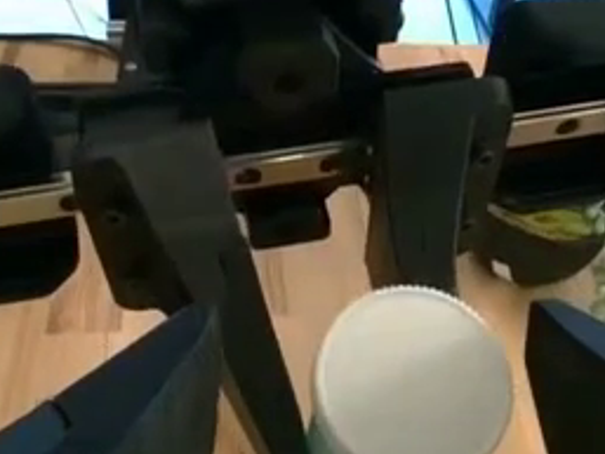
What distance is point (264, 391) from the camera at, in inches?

About 5.9 inches.

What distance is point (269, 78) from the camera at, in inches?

About 6.7 inches.

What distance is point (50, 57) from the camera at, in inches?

About 27.0 inches.

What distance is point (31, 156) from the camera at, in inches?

About 6.4 inches.

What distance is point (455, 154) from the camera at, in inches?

About 6.7 inches.

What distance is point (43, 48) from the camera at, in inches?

About 27.6 inches.

